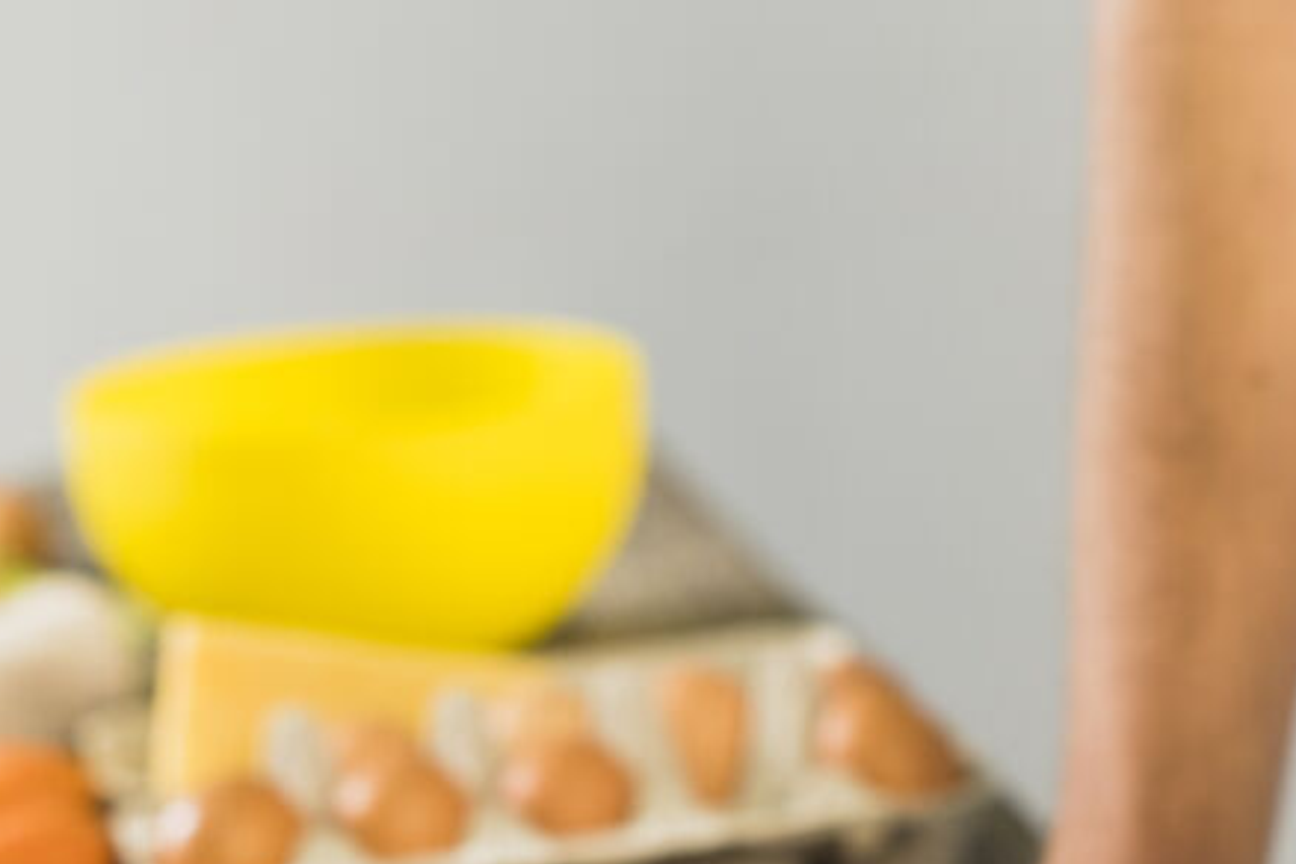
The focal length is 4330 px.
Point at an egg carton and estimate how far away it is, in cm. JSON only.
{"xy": [534, 862], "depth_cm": 115.2}
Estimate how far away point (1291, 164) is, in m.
1.050
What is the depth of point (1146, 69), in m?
1.060
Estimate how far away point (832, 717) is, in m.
1.200
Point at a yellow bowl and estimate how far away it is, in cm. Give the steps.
Location: (362, 474)
Endpoints: (66, 480), (643, 468)
Apparent size = sqrt((643 - 66)^2 + (480 - 468)^2) = 577 px
Real size: about 18.3 cm
Distance = focal length * real size / apparent size = 4330 * 18.3 / 577 = 137.3 cm
